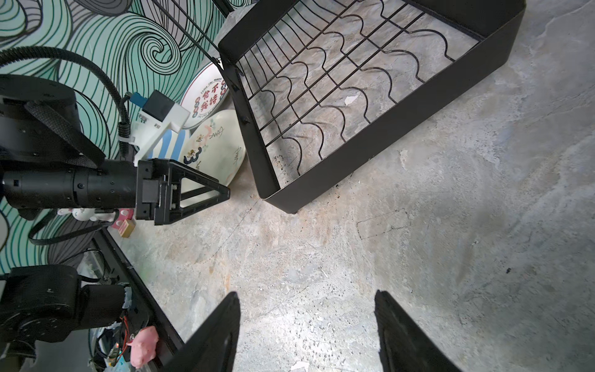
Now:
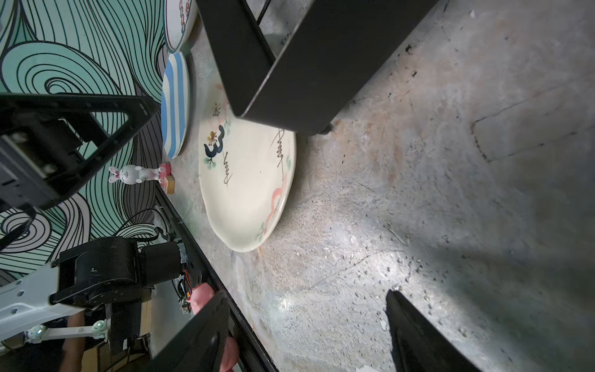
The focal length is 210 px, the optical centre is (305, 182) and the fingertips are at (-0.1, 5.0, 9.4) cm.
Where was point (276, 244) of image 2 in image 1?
[243, 283]
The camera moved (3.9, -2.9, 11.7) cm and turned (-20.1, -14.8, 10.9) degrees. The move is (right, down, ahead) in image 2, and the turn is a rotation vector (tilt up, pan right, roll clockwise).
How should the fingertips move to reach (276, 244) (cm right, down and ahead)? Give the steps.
Same point in image 1: (243, 283)
Lens distortion: small, but non-square pixels can throw off triangulation
Depth by eye ≈ 20.5 cm
Right of the camera ≈ -2.9 cm
Down from the camera ≈ 5.7 cm
Offset = (right, down, depth) − fingertips = (-2.9, 5.7, 20.5) − (-0.1, 5.0, 9.4) = (-2.8, 0.7, 11.1) cm
Is that point where the fingertips would close? no
